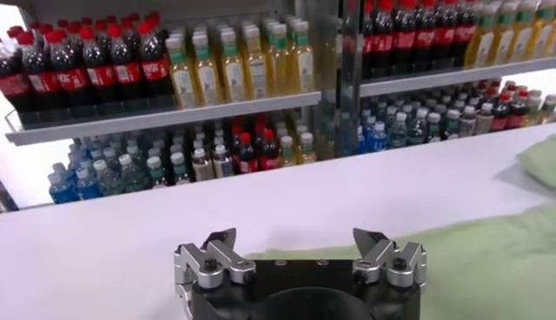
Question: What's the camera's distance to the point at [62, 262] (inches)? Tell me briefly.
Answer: Looking through the camera, the point at [62, 262] is about 10.7in away.

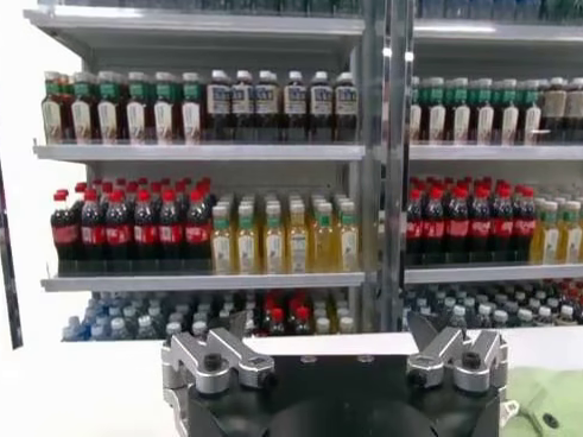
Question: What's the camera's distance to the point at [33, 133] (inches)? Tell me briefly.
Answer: Looking through the camera, the point at [33, 133] is about 62.5in away.

